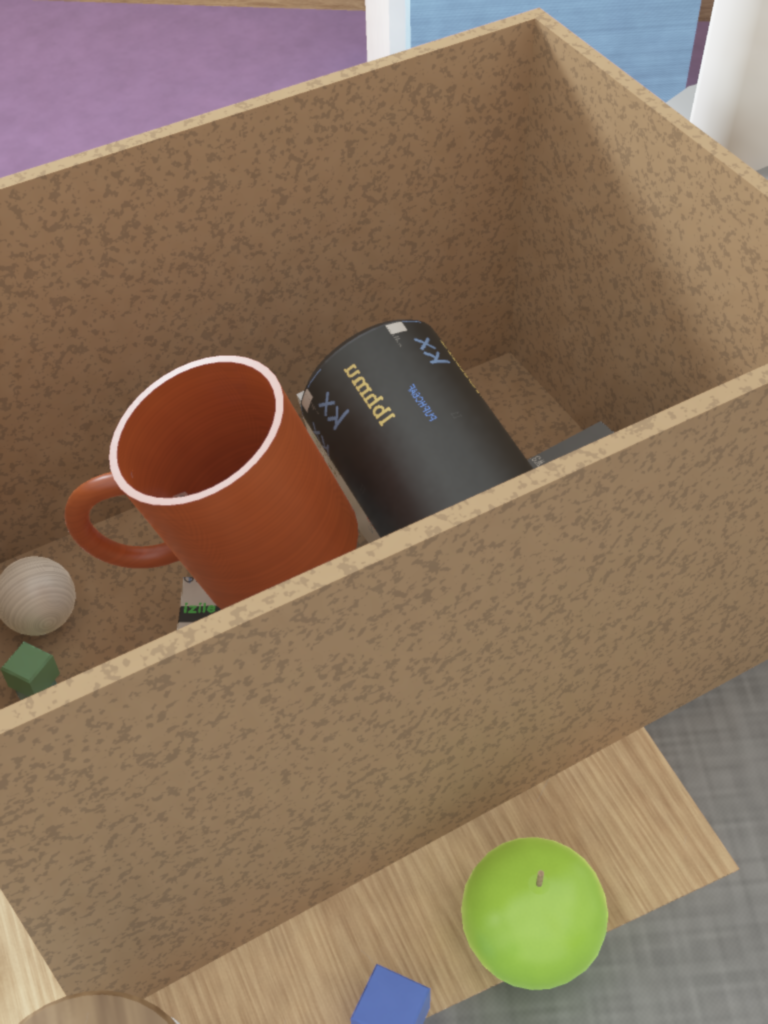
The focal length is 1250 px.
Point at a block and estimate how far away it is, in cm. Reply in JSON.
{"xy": [30, 670], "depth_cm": 59.9}
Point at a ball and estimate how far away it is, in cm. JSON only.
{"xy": [35, 596], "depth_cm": 61.0}
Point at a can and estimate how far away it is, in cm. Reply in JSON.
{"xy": [406, 425], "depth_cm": 53.5}
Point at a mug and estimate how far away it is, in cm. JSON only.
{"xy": [237, 516], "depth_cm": 47.3}
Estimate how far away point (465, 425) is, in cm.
53.6
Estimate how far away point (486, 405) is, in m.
0.559
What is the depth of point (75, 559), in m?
0.669
